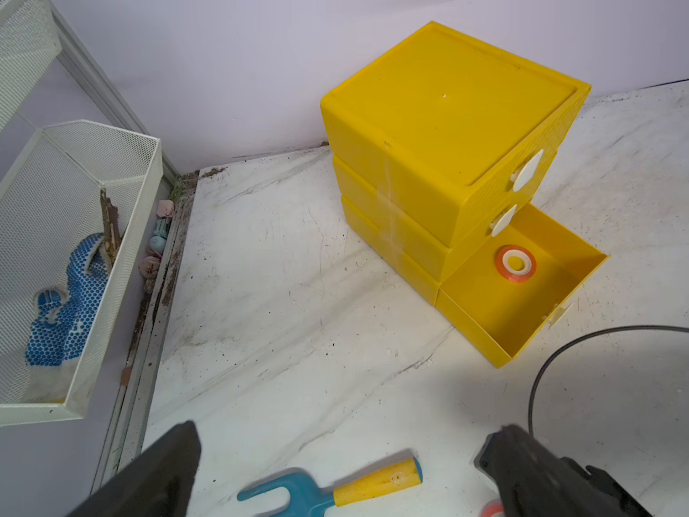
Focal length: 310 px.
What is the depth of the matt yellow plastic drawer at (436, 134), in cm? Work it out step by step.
Real span ≈ 19.3 cm
Opposite edges: (386, 197), (504, 51)
Apparent span = √((504 − 386)² + (197 − 51)²) = 188 px
Depth = focal length × real span / apparent span = 310 × 19.3 / 188 = 31.8 cm
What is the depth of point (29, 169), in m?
0.380
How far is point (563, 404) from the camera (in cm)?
37.0
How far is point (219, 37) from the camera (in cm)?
47.9
